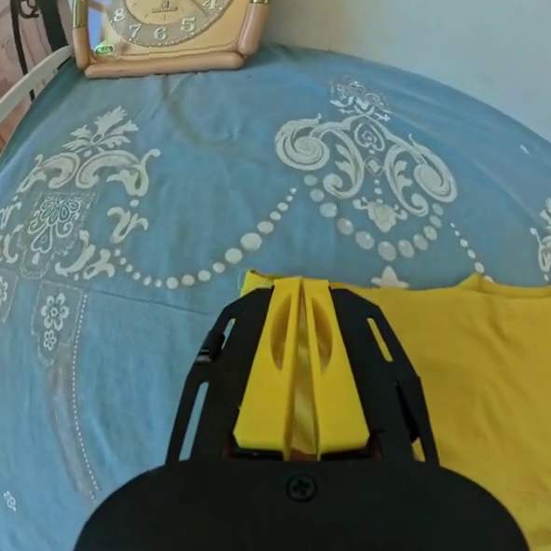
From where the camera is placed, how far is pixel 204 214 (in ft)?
1.02

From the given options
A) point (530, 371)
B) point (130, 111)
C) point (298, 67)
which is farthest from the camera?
point (298, 67)

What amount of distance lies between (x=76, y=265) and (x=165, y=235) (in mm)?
125

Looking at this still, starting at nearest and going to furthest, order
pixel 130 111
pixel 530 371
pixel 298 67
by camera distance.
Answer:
pixel 530 371
pixel 130 111
pixel 298 67

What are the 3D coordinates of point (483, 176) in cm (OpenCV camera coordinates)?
(38.3, -19.4, 37.3)

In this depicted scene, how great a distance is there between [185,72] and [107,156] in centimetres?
27.2

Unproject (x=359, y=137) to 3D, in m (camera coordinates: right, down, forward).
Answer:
(0.132, -0.228, 0.382)

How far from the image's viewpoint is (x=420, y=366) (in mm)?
232

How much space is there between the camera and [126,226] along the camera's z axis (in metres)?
0.30

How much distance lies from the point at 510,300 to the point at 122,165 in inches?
23.54

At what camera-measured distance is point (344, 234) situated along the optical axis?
0.31m

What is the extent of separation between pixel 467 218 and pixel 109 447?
1.822 ft

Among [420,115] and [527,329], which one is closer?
[527,329]

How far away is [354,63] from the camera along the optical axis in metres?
0.49

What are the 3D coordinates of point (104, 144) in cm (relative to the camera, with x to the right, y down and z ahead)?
(-29.3, -22.4, 36.4)

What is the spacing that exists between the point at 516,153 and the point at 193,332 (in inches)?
29.90

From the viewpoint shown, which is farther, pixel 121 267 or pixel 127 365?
pixel 121 267

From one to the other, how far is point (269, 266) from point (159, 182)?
0.20 meters

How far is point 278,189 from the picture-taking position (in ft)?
1.09

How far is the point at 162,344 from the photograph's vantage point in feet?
0.82

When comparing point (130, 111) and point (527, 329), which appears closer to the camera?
point (527, 329)

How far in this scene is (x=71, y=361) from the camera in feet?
0.77

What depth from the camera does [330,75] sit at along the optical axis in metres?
0.45
